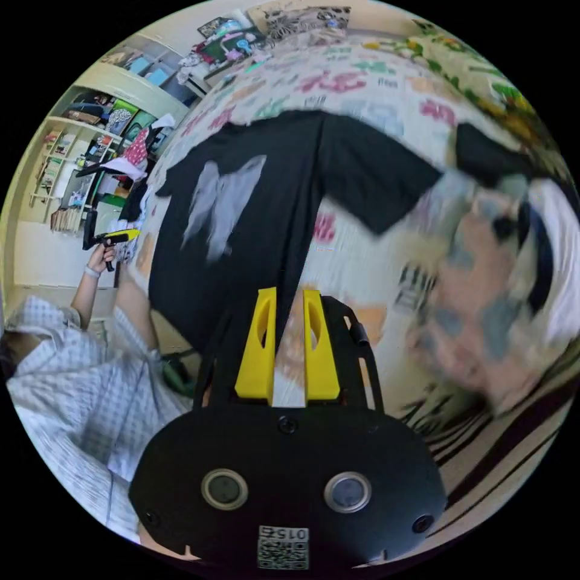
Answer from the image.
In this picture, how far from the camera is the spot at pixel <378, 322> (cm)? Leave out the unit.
22.7
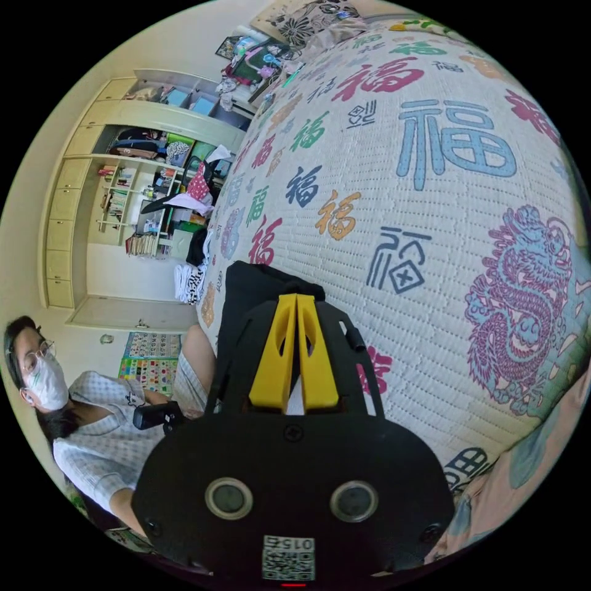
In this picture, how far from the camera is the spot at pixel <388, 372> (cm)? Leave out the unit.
14.8
